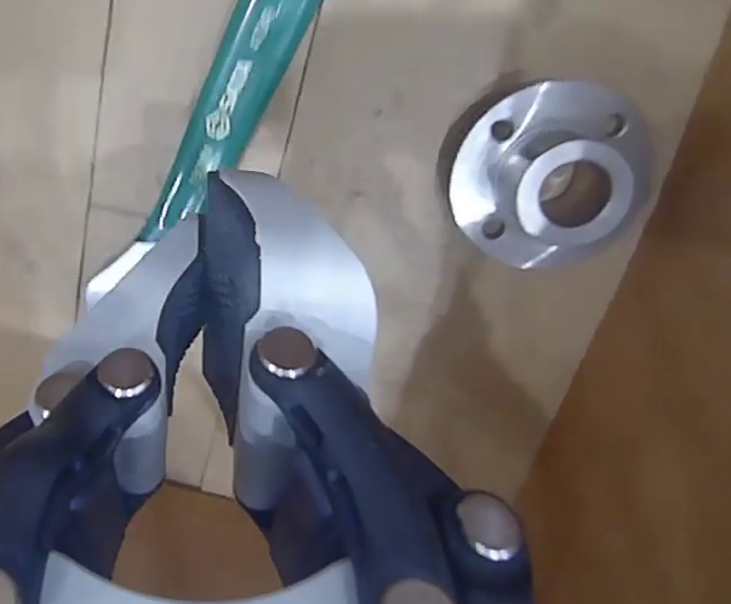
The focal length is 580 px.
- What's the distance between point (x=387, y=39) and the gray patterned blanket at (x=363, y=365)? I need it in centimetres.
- No gray patterned blanket visible
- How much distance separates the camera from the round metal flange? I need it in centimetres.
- 18.0 cm
